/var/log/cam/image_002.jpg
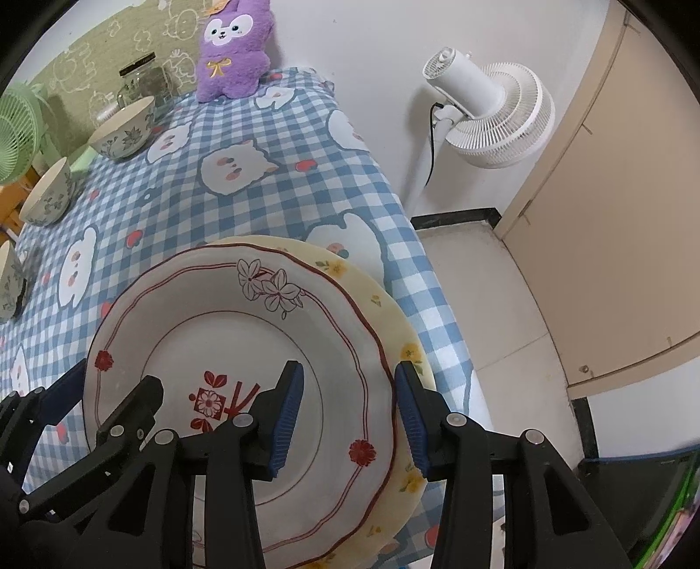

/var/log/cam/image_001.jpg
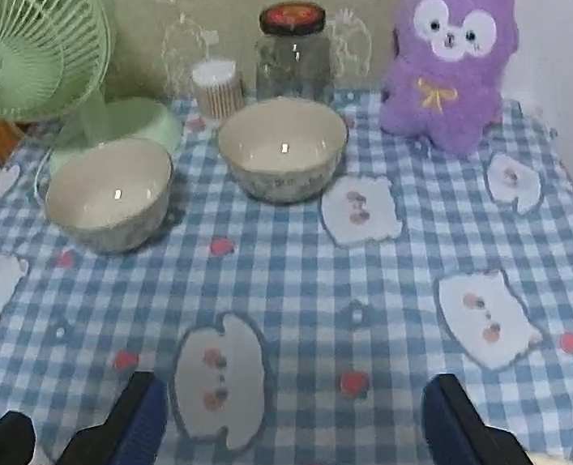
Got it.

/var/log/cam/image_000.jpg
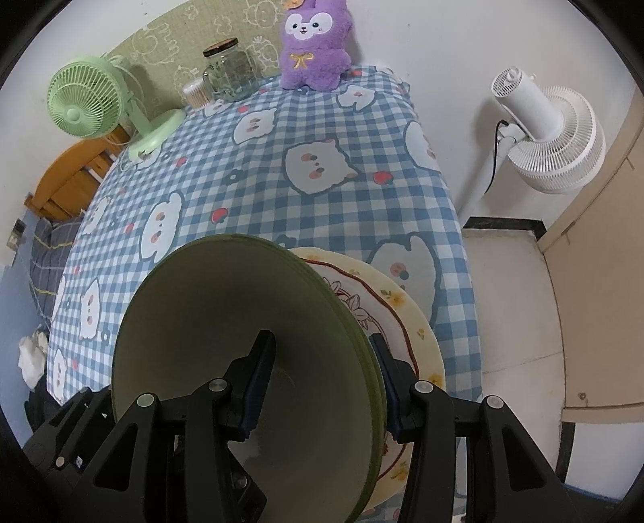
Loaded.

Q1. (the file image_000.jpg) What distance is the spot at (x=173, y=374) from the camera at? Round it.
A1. Maybe 11cm.

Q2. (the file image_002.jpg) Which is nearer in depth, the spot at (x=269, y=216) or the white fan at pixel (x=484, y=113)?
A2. The closer one is the spot at (x=269, y=216).

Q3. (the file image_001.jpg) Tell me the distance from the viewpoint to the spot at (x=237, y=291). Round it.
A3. Depth: 43cm.

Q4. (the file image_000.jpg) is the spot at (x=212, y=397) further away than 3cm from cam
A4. yes

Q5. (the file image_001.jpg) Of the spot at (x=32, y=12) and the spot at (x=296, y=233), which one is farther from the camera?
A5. The spot at (x=296, y=233).

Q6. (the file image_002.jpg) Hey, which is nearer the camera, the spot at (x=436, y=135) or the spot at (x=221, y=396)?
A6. The spot at (x=221, y=396), by the look of it.

